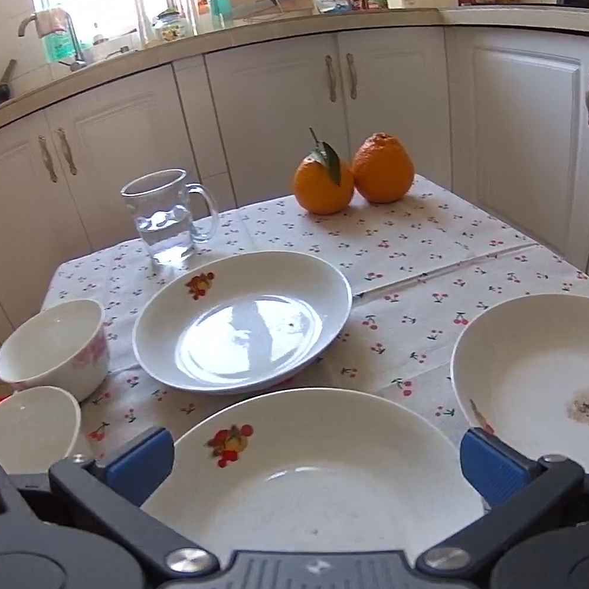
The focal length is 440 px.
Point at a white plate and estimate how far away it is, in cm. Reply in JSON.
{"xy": [235, 326], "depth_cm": 38.2}
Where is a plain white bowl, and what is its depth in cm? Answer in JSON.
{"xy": [52, 339], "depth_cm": 35.3}
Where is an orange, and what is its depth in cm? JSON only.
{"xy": [383, 168], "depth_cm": 52.6}
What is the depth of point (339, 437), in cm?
25.7
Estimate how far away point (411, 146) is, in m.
1.34
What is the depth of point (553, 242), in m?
1.08
